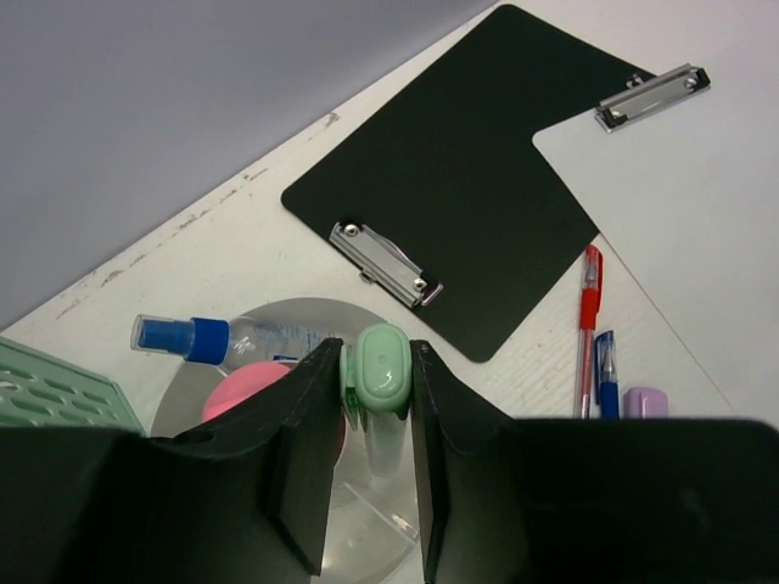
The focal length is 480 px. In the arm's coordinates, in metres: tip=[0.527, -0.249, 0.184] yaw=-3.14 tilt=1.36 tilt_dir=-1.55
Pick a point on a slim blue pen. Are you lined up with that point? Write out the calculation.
Slim blue pen: pixel (606, 389)
Spot straight below the gripper: (374, 350)
Offset right in the image ≈ 0.126 m
Offset up in the image ≈ 0.033 m, ignoring height (the point only appears below the landing spot because of the viewpoint)
Image right, in the arm's axes = (cos(yaw), sin(yaw)) = (cos(-3.14), sin(-3.14)) = (-1.000, -0.002)
Image up, in the arm's axes = (-sin(yaw), cos(yaw)) = (0.002, -1.000)
Move = offset right · image right + offset up · image up = 0.126 · (-1.000, -0.002) + 0.033 · (0.002, -1.000) = (-0.126, -0.033) m
Goal = tip + move = (0.527, -0.249) + (-0.126, -0.033) = (0.401, -0.282) m
Distance to move = √((-0.126)² + (-0.033)²) = 0.130 m
Lined up (within 0.02 m)? 0.130 ≥ 0.02, so no
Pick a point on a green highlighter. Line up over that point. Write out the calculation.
Green highlighter: pixel (374, 368)
Spot straight below the gripper: (374, 350)
Offset right in the image ≈ 0.003 m
Offset up in the image ≈ -0.013 m
Image right, in the arm's axes = (cos(yaw), sin(yaw)) = (cos(-3.14), sin(-3.14)) = (-1.000, -0.002)
Image up, in the arm's axes = (-sin(yaw), cos(yaw)) = (0.002, -1.000)
Move = offset right · image right + offset up · image up = 0.003 · (-1.000, -0.002) + (-0.013) · (0.002, -1.000) = (-0.003, 0.013) m
Goal = tip + move = (0.527, -0.249) + (-0.003, 0.013) = (0.524, -0.236) m
Distance to move = √((-0.003)² + 0.013²) = 0.013 m
Lined up already (within 0.02 m)? 0.013 < 0.02, so yes
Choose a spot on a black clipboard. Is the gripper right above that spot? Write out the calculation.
Black clipboard: pixel (444, 177)
Spot straight below the gripper: (374, 350)
Offset right in the image ≈ 0.031 m
Offset up in the image ≈ 0.214 m
Image right, in the arm's axes = (cos(yaw), sin(yaw)) = (cos(-3.14), sin(-3.14)) = (-1.000, -0.002)
Image up, in the arm's axes = (-sin(yaw), cos(yaw)) = (0.002, -1.000)
Move = offset right · image right + offset up · image up = 0.031 · (-1.000, -0.002) + 0.214 · (0.002, -1.000) = (-0.031, -0.214) m
Goal = tip + move = (0.527, -0.249) + (-0.031, -0.214) = (0.496, -0.463) m
Distance to move = √((-0.031)² + (-0.214)²) = 0.216 m
Lined up (within 0.02 m)? 0.216 ≥ 0.02, so no
